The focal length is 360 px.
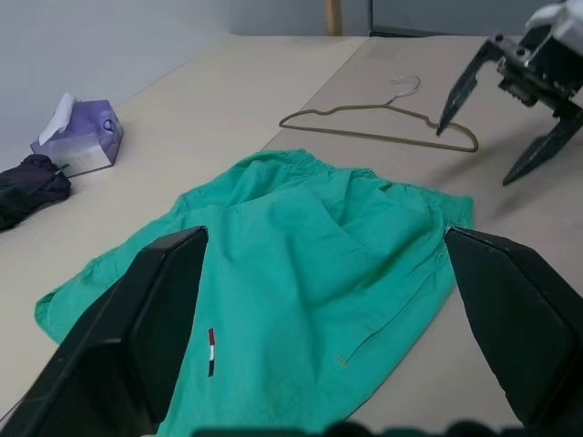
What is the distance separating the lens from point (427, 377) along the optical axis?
0.800 feet

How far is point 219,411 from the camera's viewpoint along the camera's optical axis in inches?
9.61

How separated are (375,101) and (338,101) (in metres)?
0.059

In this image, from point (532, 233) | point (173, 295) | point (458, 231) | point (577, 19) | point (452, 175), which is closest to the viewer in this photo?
point (173, 295)

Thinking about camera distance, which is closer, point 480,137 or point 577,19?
point 577,19

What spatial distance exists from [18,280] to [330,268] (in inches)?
13.31

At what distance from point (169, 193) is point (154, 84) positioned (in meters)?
0.413

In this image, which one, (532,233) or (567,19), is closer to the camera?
(567,19)

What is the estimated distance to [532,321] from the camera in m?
0.067

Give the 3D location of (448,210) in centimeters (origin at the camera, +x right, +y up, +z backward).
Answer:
(14.9, 0.9, -33.3)

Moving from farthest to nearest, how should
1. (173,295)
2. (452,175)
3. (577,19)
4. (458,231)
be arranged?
(452,175) → (577,19) → (458,231) → (173,295)

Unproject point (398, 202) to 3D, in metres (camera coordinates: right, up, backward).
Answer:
(0.103, 0.017, -0.340)

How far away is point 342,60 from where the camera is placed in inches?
26.98

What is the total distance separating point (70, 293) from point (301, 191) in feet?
0.787

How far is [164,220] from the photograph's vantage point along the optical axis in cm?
40.1

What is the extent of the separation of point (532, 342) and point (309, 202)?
247 millimetres

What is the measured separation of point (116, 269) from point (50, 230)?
0.539 ft

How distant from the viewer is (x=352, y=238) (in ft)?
1.019

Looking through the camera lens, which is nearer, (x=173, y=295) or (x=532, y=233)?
(x=173, y=295)

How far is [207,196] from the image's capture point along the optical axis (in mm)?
426

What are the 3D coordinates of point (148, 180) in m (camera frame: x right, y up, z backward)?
(-0.193, 0.055, -0.490)

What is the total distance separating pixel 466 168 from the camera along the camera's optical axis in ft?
1.298

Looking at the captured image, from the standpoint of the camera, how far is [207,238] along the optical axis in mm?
105
